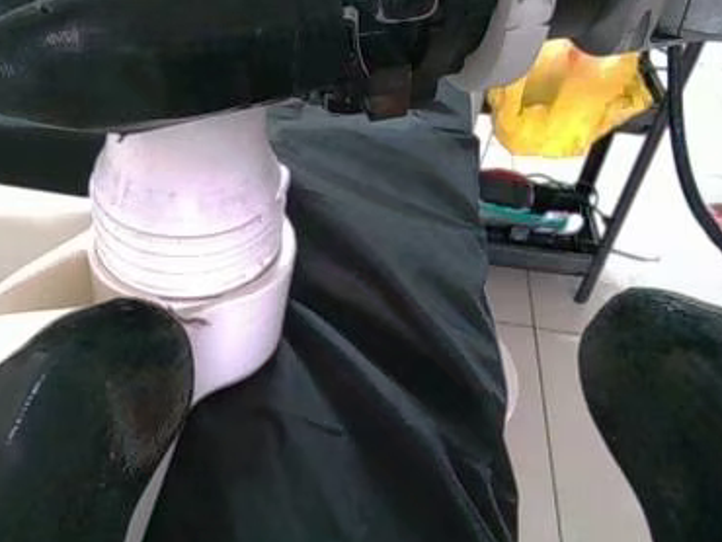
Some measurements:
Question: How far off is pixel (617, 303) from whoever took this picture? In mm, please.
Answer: It's about 97mm away.

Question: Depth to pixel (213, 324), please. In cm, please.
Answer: It's 21.2cm away.

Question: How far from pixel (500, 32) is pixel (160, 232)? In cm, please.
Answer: Straight line: 9.4cm.

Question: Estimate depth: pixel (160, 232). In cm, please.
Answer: Estimated at 19.6cm.

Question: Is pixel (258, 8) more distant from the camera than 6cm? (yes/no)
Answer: Yes

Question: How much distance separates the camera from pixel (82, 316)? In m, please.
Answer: Maybe 0.089m.

